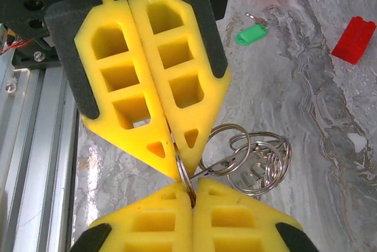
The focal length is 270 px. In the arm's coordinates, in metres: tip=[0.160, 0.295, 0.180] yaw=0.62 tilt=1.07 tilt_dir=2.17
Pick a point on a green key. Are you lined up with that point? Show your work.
Green key: at (252, 34)
Spot straight below the gripper: (189, 247)
Error right in the image ~ 0.088 m
Error up in the image ~ 0.248 m
Image right, in the arm's axes = (cos(yaw), sin(yaw)) = (cos(0.62), sin(0.62)) = (0.814, 0.581)
Image up, in the arm's axes = (-sin(yaw), cos(yaw)) = (-0.581, 0.814)
Move = error right * image right + error up * image up = 0.088 * (0.814, 0.581) + 0.248 * (-0.581, 0.814) = (-0.072, 0.253) m
New position = tip + move = (0.160, 0.295) + (-0.072, 0.253) = (0.088, 0.548) m
Distance to move = sqrt((-0.072)**2 + 0.253**2) = 0.263 m
Lined up (within 0.02 m)? 0.263 >= 0.02, so no
